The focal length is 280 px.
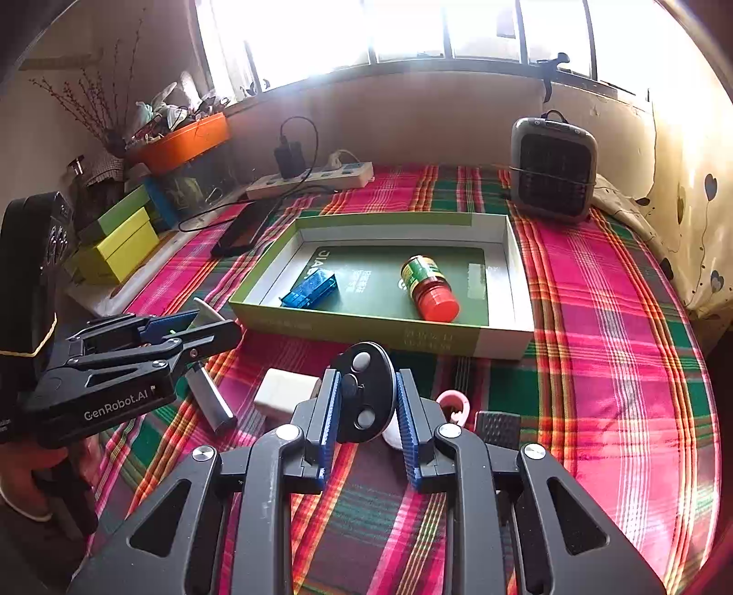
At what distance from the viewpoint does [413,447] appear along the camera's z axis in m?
0.07

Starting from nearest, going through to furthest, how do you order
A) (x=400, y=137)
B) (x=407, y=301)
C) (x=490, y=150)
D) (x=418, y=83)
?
(x=407, y=301), (x=418, y=83), (x=490, y=150), (x=400, y=137)

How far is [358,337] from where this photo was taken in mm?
209

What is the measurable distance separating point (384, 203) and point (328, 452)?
372mm

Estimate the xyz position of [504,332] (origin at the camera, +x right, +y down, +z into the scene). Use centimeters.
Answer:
(8.9, 1.7, 16.5)

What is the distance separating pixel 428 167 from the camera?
481mm

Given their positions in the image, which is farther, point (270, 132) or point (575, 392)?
point (270, 132)

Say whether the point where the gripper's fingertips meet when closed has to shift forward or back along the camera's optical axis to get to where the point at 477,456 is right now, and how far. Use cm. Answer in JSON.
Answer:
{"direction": "back", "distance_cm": 6.5}

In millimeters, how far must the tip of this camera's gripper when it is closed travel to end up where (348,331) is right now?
81

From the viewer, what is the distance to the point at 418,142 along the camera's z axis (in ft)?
1.53

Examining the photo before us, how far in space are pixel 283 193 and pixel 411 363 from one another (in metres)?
0.42

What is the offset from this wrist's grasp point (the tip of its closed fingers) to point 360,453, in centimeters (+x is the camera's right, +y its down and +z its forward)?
(-0.4, 5.4, 2.9)

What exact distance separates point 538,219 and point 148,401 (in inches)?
16.52

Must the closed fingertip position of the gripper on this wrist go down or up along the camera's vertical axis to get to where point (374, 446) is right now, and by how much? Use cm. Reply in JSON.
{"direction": "down", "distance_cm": 5.0}

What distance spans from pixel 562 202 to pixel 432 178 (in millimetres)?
234

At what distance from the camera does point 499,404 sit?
0.534 feet

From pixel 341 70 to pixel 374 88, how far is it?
80mm

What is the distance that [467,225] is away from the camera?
26.9 centimetres

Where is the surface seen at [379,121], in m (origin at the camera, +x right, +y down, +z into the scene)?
(0.028, -0.357, 0.459)

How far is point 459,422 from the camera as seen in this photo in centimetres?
14.5

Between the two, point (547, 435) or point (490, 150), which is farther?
point (490, 150)

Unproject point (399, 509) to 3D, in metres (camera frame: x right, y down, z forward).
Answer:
(0.020, 0.115, 0.130)

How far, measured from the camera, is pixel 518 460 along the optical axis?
63mm

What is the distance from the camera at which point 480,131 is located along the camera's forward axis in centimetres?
40.9

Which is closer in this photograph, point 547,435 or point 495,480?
point 495,480

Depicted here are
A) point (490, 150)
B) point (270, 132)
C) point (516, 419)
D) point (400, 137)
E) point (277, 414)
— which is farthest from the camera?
point (270, 132)

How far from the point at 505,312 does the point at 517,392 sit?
7.2 cm
